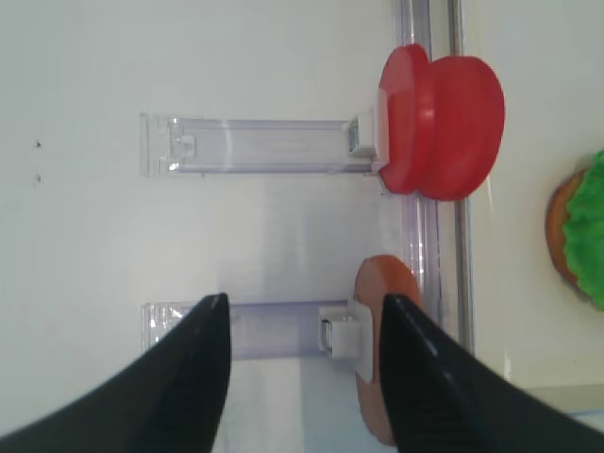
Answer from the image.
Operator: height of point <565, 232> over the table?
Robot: 0.023 m
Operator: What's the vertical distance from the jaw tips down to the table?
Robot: 0.173 m
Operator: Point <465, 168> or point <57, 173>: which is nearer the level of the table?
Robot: point <57, 173>
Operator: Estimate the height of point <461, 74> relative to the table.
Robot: 0.068 m
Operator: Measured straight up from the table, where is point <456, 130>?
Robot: 0.065 m
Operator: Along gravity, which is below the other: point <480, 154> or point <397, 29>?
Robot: point <397, 29>
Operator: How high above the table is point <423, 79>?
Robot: 0.085 m
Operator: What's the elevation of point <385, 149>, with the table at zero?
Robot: 0.047 m
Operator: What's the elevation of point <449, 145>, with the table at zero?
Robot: 0.060 m
